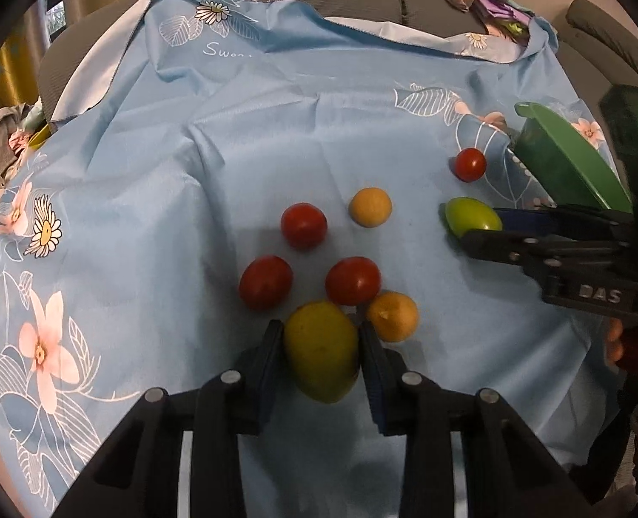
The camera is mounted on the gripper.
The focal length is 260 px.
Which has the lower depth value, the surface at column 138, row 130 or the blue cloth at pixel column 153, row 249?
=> the blue cloth at pixel column 153, row 249
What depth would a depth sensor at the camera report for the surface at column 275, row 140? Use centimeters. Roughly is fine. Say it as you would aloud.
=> twenty centimetres
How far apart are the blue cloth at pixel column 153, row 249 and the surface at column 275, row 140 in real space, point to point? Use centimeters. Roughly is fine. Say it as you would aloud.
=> thirteen centimetres
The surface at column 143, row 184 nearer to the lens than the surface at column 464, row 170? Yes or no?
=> yes
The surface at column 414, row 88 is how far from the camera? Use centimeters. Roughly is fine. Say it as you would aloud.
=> twenty-nine centimetres
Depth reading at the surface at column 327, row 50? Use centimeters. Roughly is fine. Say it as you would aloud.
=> thirty-five centimetres
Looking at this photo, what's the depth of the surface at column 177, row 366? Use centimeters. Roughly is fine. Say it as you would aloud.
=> eleven centimetres
